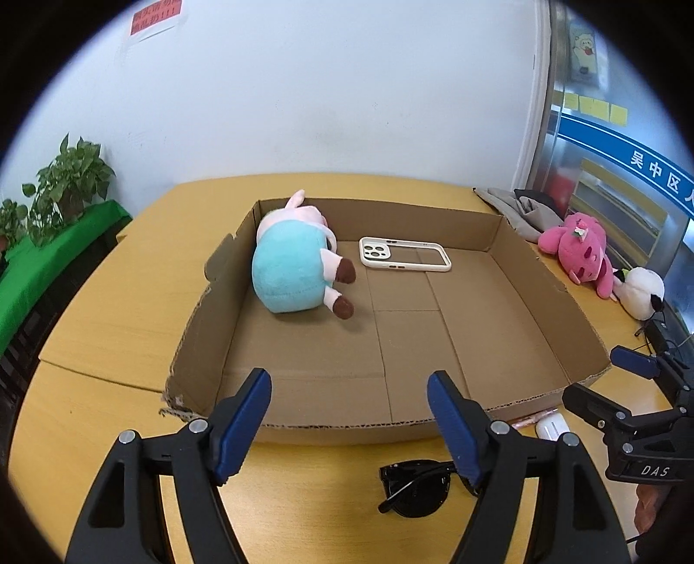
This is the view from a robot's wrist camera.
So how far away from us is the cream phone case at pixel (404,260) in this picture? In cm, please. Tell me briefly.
The cream phone case at pixel (404,260) lies at roughly 42 cm from the camera.
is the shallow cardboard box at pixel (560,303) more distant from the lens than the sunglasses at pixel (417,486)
yep
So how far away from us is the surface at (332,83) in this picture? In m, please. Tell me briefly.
Seen from the camera, the surface at (332,83) lies at a depth of 0.61 m.
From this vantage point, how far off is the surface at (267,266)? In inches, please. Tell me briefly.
Measured from the camera, the surface at (267,266) is 10 in away.
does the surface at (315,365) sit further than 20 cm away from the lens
yep
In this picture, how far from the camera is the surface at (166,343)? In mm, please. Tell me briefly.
Relative to the camera, the surface at (166,343) sits at a depth of 273 mm.
